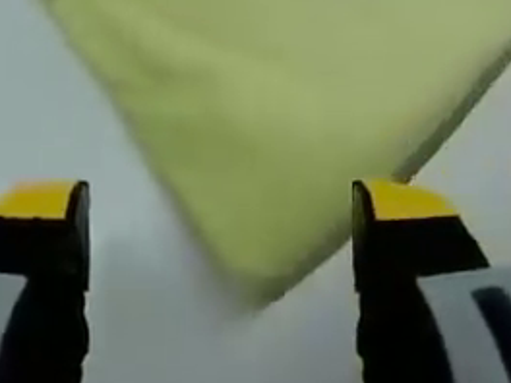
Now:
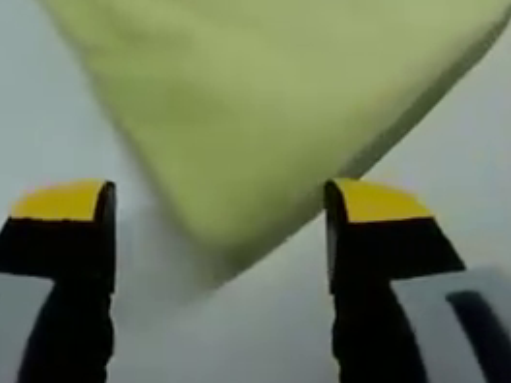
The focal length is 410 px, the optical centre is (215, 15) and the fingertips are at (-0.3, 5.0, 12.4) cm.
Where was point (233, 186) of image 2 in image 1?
[266, 218]
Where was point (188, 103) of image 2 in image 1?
[218, 136]
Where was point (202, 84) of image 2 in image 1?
[231, 117]
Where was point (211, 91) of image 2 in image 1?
[241, 125]
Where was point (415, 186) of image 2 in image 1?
[440, 188]
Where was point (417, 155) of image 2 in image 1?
[445, 172]
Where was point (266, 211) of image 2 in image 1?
[298, 241]
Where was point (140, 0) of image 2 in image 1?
[165, 32]
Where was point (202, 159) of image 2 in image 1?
[234, 194]
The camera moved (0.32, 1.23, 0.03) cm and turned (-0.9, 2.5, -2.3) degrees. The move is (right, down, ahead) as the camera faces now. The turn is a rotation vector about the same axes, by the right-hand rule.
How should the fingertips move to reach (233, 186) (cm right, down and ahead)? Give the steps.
Same point in image 1: (266, 218)
Lens distortion: too large to triangulate
Depth by eye: about 14.5 cm
Right of the camera: about 0.7 cm
Down from the camera: about 6.4 cm
Offset = (right, down, depth) - fingertips = (0.7, 6.4, 14.5) - (-0.3, 5.0, 12.4) = (1.0, 1.4, 2.1) cm
Between the fingers? no
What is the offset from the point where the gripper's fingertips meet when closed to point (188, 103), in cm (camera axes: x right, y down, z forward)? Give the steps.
Same point in image 1: (218, 136)
Lens distortion: too large to triangulate
Depth by eye: about 16.9 cm
Right of the camera = (x - centre x) * depth / focal length = (188 - 215) * 16.9 / 410 = -1.1 cm
Down from the camera = (y - centre y) * depth / focal length = (103 - 15) * 16.9 / 410 = 3.6 cm
Offset = (right, down, depth) - fingertips = (-1.1, 3.6, 16.9) - (-0.3, 5.0, 12.4) = (-0.8, -1.4, 4.5) cm
Between the fingers? no
